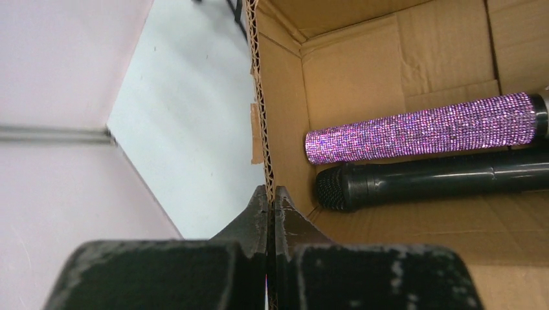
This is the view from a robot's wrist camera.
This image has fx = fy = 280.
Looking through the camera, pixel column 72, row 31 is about 0.513 m away.
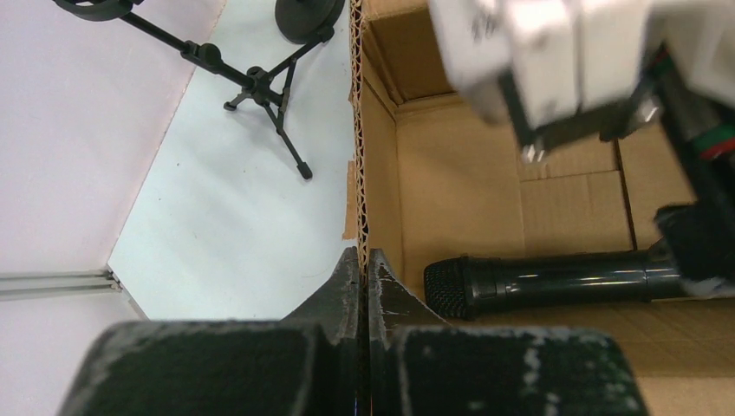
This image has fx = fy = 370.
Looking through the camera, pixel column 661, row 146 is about 0.284 m away.
